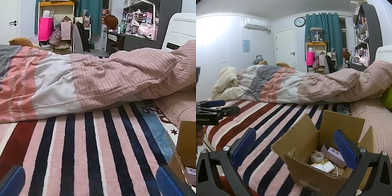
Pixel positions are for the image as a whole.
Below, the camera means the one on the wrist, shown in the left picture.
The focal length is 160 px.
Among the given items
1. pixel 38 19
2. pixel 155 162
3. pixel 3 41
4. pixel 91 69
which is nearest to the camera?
pixel 155 162

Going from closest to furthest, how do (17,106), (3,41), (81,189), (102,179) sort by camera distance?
(81,189) < (102,179) < (17,106) < (3,41)

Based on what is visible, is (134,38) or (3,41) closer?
(134,38)

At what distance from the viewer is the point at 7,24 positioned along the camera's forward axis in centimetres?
247.5

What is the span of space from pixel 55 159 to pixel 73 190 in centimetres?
10.8

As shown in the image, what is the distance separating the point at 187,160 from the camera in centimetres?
30.6

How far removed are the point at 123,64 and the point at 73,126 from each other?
12.99 inches

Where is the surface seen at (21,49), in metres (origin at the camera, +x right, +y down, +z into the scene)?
(-0.371, -0.256, 0.685)

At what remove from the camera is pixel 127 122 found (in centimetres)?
56.8

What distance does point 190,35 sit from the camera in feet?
3.351

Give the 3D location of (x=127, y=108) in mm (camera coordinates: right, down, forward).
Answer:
(129, 44, 674)

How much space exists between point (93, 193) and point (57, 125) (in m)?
0.281

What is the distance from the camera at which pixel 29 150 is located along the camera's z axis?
1.277ft

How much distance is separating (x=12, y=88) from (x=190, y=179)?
626 millimetres

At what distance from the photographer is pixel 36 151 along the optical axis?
0.391 meters

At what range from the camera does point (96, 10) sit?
250.2 cm

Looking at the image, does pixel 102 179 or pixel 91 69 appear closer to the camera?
pixel 102 179

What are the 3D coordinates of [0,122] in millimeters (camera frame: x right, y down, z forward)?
(-353, 79, 480)

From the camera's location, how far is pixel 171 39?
1282 mm

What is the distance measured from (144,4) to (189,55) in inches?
64.01

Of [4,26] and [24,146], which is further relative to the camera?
[4,26]

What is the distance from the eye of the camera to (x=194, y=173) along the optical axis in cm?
29.0

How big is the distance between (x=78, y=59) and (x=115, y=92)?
0.948 feet
